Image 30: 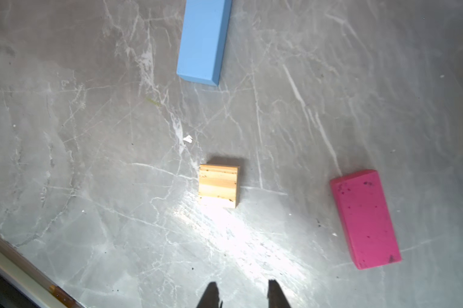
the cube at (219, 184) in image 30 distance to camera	154mm.
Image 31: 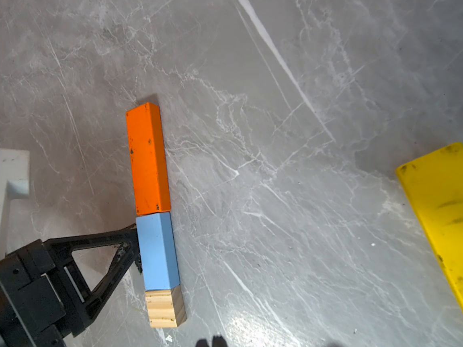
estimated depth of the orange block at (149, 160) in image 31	231mm.
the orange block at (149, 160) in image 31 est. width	32mm.
